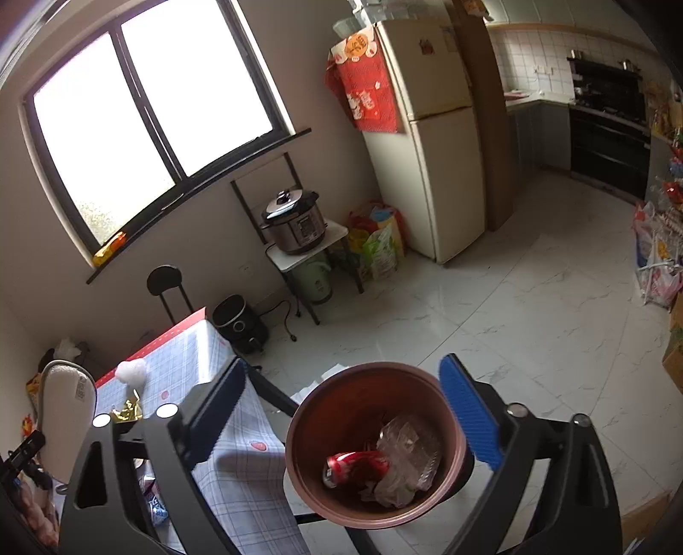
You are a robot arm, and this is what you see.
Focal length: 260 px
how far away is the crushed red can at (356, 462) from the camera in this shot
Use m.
0.339
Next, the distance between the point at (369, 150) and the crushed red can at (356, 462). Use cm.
149.2
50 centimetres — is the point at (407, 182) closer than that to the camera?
Nope.
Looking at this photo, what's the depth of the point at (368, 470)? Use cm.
34.9
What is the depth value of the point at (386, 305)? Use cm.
142.2
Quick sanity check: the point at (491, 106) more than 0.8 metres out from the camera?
Yep.
